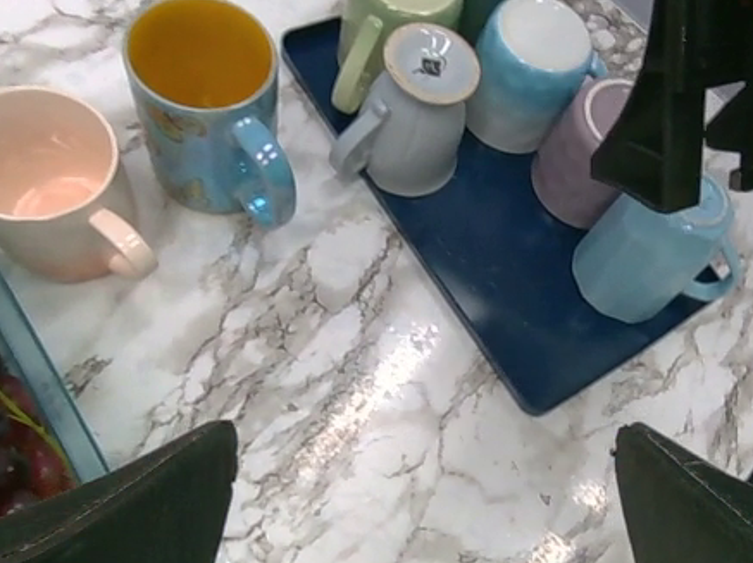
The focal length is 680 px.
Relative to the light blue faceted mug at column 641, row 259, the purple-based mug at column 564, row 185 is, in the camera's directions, 44 mm to the left, 65 mm up and 56 mm forward.
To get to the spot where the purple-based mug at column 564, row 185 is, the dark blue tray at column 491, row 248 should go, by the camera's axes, 55 mm to the right, 48 mm up and 5 mm back.
